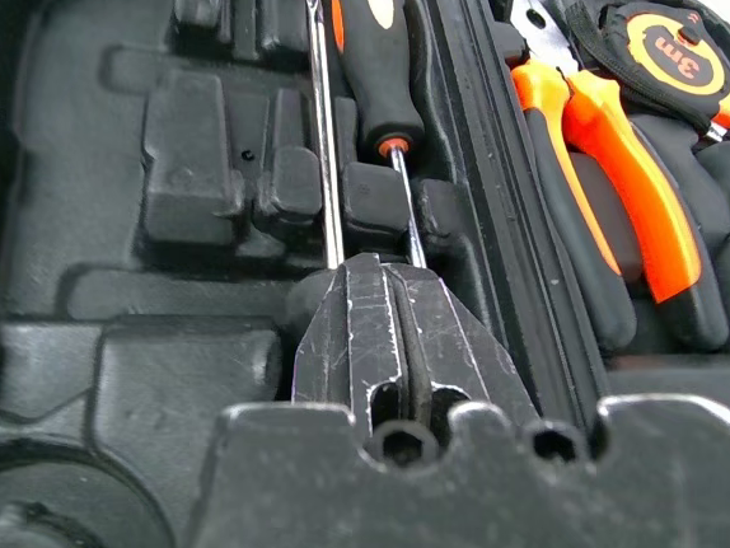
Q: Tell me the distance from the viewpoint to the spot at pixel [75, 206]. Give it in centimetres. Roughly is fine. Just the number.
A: 12
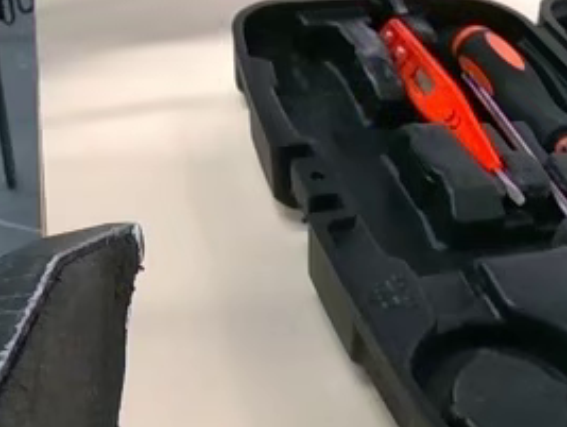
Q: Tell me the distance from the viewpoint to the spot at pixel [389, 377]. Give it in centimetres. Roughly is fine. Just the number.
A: 23
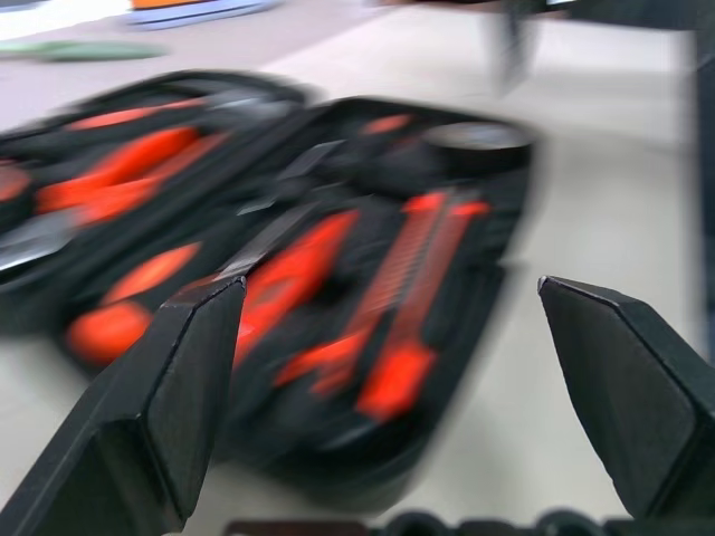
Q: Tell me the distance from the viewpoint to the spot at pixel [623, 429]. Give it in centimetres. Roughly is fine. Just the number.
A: 7
